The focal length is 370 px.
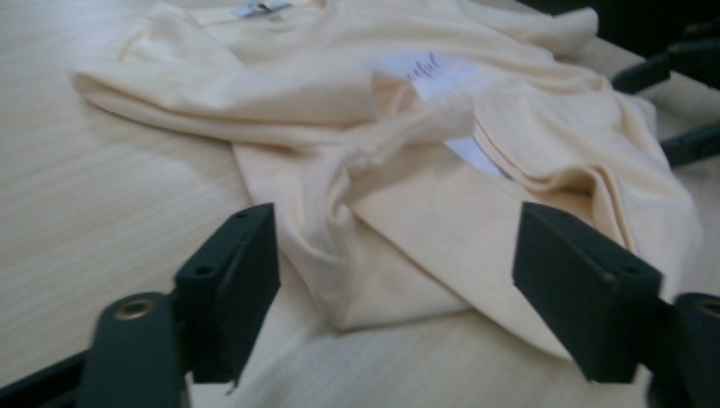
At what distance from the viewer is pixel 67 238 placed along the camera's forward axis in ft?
0.491

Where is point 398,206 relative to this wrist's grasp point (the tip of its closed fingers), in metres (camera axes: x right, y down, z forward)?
(0.007, -0.005, 0.049)

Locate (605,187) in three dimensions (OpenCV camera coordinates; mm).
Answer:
(120, -7, 177)

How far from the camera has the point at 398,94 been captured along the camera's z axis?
7.57 inches

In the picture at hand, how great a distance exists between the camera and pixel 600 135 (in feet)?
0.767

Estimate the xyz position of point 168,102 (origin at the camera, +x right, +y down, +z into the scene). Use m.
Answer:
(-0.097, -0.051, 0.187)

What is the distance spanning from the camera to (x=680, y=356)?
0.058 meters

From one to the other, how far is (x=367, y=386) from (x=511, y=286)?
0.071 m

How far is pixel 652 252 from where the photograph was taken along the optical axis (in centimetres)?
16.2

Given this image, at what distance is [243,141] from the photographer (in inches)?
7.49

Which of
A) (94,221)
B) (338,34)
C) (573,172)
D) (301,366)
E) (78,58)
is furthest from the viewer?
(338,34)

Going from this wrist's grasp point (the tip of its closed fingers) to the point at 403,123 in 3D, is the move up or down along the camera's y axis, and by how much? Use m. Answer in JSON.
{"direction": "up", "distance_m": 0.042}

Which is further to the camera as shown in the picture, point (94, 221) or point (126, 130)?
point (126, 130)

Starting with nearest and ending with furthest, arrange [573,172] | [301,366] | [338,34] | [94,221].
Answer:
[301,366] → [94,221] → [573,172] → [338,34]

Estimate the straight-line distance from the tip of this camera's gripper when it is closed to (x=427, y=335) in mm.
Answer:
59

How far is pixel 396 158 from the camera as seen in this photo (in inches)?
6.95

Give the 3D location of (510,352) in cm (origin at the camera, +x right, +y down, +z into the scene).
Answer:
(6.1, 6.0, 14.6)

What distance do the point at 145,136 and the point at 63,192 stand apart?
0.157 feet

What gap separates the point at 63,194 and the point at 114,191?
20mm

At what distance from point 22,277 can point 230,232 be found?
11.3 centimetres

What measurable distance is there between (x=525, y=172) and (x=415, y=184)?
84 millimetres

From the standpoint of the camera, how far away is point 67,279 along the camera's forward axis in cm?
13.9

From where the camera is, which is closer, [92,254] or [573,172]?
[92,254]

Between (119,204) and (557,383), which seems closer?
(557,383)

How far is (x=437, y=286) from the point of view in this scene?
14.9cm

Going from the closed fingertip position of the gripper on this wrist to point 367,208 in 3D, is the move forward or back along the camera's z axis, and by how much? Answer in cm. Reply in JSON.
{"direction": "forward", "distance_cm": 4.5}

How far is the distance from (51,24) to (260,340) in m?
0.277
